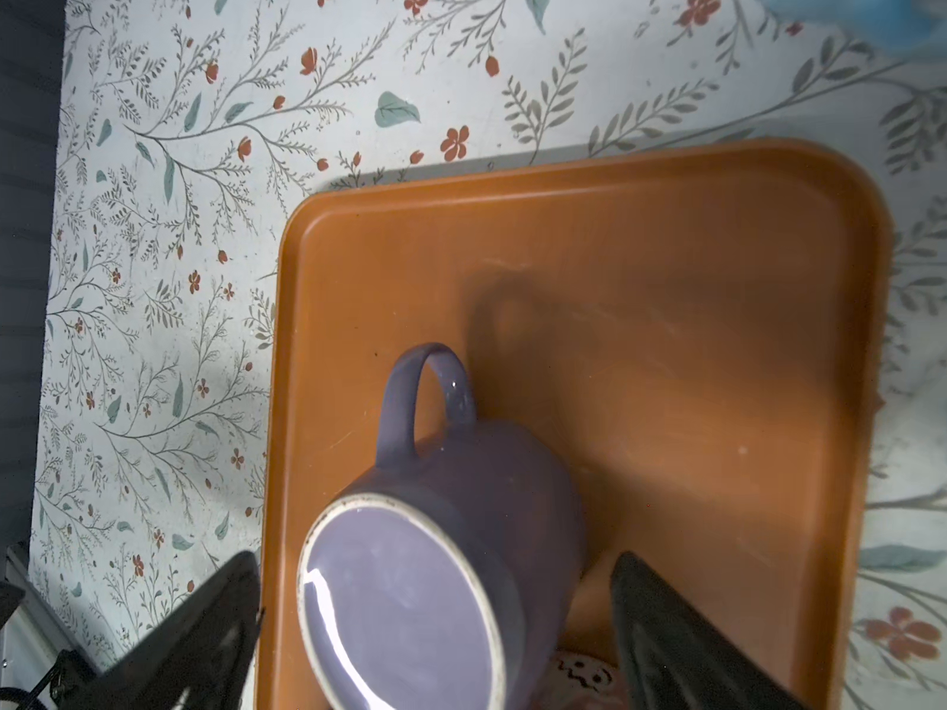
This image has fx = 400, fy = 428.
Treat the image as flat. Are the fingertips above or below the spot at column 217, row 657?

Above.

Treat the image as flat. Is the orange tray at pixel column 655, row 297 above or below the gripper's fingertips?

Above.

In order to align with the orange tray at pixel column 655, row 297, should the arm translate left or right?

Right.

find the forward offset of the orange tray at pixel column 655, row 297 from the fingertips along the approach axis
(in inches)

3.4in.

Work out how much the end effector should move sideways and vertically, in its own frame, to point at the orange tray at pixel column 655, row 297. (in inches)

Right by 3.5in, up by 1.3in.

